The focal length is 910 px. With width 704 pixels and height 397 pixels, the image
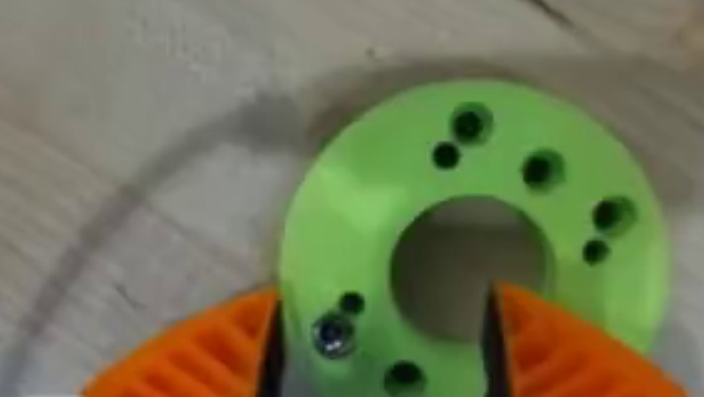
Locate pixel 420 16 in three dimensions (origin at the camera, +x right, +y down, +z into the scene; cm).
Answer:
(1.7, -4.4, 22.5)

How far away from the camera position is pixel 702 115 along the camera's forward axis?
0.22 meters

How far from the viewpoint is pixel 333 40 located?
0.23 m

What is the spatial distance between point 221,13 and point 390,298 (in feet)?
0.27

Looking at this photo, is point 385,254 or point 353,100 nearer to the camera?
point 385,254

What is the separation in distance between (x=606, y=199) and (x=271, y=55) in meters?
0.09

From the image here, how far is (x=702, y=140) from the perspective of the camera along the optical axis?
0.734ft

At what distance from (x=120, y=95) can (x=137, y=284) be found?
4.7 centimetres

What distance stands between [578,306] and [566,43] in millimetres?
65

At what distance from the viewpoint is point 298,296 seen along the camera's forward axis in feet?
0.69

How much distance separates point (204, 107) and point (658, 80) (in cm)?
11.1

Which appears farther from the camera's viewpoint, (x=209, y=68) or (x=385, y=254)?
(x=209, y=68)

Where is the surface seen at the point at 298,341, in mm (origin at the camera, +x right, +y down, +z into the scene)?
(-13, 34, 212)

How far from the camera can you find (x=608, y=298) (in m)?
0.20

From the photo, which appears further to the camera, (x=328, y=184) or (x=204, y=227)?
(x=204, y=227)

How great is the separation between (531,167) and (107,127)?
0.342 ft

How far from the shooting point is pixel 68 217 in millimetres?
229

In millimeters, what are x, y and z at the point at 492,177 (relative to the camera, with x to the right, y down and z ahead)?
(31, -5, 205)

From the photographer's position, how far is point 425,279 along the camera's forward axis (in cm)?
22.4

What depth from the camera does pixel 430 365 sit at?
0.681 ft

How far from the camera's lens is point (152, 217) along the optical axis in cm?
22.9
